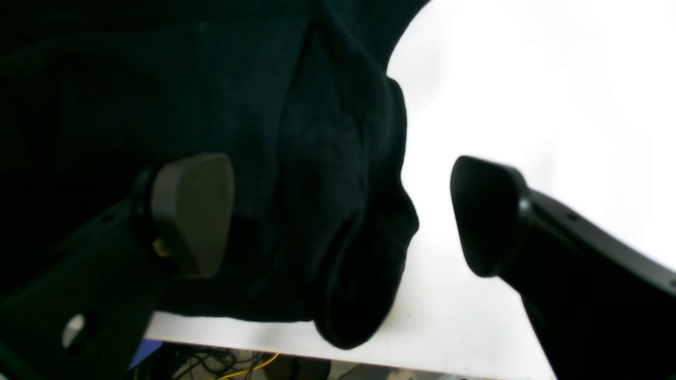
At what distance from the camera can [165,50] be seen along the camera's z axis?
0.125m

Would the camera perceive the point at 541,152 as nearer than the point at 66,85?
No

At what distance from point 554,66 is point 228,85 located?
17.9 cm

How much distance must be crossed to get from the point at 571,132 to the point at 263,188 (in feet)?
0.581

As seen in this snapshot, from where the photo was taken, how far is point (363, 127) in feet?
0.424

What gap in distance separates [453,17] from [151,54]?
0.157 m

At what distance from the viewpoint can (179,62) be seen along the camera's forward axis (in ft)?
0.411

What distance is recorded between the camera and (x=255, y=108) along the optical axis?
12.6 centimetres

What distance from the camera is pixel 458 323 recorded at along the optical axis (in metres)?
0.174

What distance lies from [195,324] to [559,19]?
275mm

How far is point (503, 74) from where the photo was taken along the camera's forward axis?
0.166 meters

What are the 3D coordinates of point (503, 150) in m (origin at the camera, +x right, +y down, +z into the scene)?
(0.096, -0.023, 0.169)

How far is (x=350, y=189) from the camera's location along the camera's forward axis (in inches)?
4.96

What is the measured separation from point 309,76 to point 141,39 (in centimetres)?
7.4

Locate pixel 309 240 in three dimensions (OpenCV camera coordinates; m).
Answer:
(-0.013, 0.022, 0.124)

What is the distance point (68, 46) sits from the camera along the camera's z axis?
12.2cm

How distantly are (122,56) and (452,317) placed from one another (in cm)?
21.6

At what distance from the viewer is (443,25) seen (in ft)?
0.541

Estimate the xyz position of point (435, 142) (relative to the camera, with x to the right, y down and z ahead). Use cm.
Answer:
(5.6, -2.8, 16.8)
